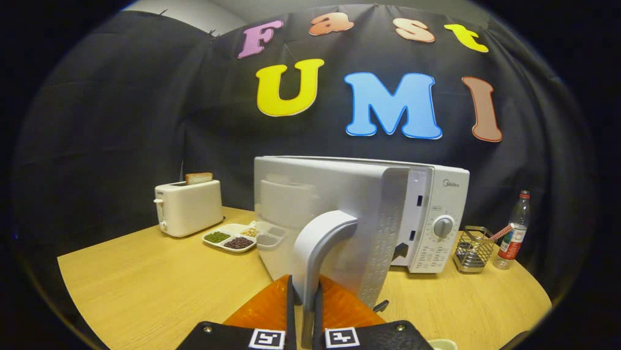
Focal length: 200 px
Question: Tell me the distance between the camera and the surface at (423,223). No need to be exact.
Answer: Estimated at 12 inches.

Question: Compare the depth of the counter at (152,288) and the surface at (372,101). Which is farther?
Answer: The surface at (372,101) lies farther out.

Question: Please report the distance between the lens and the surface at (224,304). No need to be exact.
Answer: It's 9 inches away.

